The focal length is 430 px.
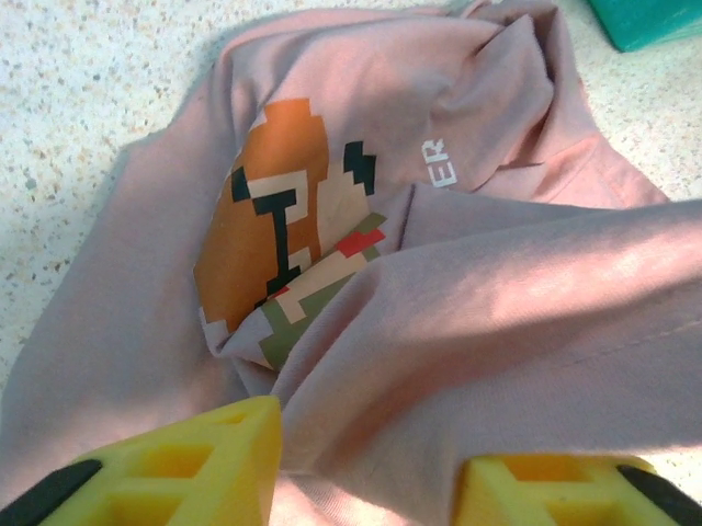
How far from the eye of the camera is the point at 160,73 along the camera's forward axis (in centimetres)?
22.0

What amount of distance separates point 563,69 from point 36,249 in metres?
0.290

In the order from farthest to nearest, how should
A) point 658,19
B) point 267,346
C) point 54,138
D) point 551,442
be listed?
point 658,19 → point 54,138 → point 267,346 → point 551,442

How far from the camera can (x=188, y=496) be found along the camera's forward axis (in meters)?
0.057

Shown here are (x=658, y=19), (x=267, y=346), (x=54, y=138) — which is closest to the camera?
(x=267, y=346)

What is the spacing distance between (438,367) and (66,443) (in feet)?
0.528

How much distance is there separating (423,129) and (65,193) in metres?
0.173

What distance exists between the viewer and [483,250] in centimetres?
8.2

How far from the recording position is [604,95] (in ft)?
1.169

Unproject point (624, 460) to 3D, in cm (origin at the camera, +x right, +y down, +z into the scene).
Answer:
(4.2, 3.0, 6.4)

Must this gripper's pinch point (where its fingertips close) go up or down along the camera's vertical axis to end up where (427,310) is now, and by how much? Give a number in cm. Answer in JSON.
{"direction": "up", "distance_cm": 2.5}

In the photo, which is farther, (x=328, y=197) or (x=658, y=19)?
(x=658, y=19)

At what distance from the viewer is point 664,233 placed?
7.2 centimetres

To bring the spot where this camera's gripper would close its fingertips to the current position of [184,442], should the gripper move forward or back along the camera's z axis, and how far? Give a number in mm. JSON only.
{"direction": "back", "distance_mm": 22}

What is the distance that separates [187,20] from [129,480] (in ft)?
0.807

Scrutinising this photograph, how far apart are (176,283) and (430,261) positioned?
0.412 feet

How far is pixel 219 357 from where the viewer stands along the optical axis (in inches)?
6.14

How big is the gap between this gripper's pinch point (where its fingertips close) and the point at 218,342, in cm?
8.2

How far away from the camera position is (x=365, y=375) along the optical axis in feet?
0.278

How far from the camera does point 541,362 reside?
0.258ft

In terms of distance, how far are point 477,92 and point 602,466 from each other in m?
0.208

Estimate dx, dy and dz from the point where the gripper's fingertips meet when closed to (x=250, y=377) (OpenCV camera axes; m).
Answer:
(-0.041, 0.011, 0.074)

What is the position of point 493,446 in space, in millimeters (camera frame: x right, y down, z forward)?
(23, 30, 69)

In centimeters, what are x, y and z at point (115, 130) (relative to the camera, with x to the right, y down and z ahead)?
(-11.3, -6.3, 20.4)

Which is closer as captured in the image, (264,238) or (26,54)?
(264,238)

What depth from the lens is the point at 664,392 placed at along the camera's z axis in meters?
0.067

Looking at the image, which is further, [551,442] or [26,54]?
[26,54]
